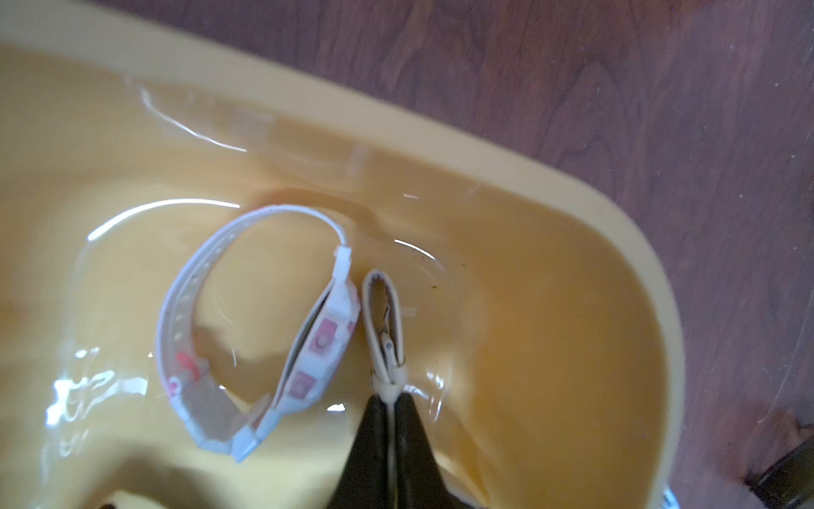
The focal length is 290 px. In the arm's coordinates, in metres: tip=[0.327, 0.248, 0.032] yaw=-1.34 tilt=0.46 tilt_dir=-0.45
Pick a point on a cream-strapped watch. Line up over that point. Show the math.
Cream-strapped watch: pixel (371, 326)
Where the gripper would land: (384, 384)
Gap right in the picture ≈ -0.006 m
Gap up in the picture ≈ 0.025 m
Picture right, in the arm's axes = (cos(yaw), sin(yaw)) = (cos(-1.34), sin(-1.34)) = (0.229, -0.973)
Picture up, in the arm's axes = (-sin(yaw), cos(yaw)) = (0.973, 0.229)
Move = gap right * picture right + gap up * picture up = -0.006 * (0.229, -0.973) + 0.025 * (0.973, 0.229) = (0.023, 0.012) m
Goal = tip + move = (0.327, 0.248) + (0.023, 0.012) = (0.350, 0.260) m
Distance to move = sqrt(0.023^2 + 0.012^2) = 0.026 m
Lined up already (within 0.02 m)? 0.026 >= 0.02, so no
